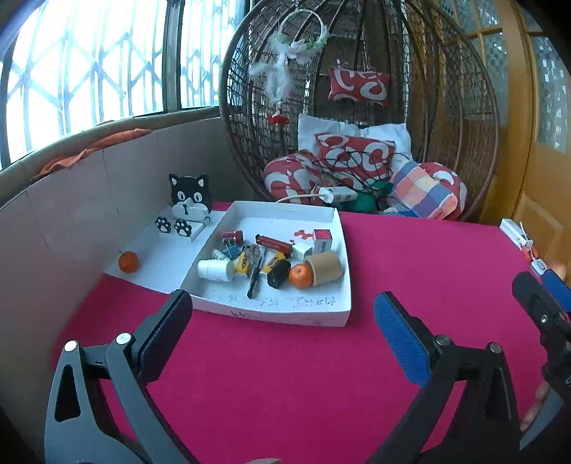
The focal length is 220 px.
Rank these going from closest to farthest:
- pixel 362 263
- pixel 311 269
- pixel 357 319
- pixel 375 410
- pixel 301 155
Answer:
1. pixel 375 410
2. pixel 357 319
3. pixel 311 269
4. pixel 362 263
5. pixel 301 155

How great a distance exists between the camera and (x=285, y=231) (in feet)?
1.614

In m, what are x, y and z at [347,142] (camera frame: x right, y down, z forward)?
(0.289, -0.406, 0.890)

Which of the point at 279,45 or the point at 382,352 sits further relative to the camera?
the point at 279,45

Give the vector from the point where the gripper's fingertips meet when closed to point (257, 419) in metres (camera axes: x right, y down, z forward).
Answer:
(-0.028, 0.173, 0.049)

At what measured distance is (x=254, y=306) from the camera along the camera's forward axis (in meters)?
0.320

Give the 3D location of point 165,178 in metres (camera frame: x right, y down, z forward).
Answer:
(-0.333, -0.157, 0.548)

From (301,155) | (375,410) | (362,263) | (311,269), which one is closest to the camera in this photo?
(375,410)

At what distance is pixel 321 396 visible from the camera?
0.205 meters

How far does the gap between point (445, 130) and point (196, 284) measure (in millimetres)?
1095

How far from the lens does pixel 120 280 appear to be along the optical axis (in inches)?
13.53

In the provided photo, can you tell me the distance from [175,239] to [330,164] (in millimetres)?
685

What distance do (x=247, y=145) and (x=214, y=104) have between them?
727 mm

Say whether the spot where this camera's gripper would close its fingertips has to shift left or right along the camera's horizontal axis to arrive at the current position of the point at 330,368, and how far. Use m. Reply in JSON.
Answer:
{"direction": "right", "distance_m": 0.061}

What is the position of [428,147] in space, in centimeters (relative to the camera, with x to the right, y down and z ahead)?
(68.9, -40.9, 81.6)

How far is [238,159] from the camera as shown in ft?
1.889

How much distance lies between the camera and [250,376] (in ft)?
0.746

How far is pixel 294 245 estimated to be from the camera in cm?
40.9

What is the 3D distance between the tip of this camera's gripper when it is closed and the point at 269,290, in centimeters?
22.6

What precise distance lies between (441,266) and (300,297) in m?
0.319

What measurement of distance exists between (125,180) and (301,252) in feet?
1.373

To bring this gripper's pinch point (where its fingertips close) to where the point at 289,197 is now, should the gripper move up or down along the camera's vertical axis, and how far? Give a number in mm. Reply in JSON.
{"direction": "up", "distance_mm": 135}

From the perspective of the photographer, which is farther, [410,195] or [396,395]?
[410,195]

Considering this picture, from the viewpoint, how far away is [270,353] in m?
0.257

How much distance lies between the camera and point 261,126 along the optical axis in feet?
2.560

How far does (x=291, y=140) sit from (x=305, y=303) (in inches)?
32.17

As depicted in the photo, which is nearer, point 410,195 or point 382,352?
point 382,352
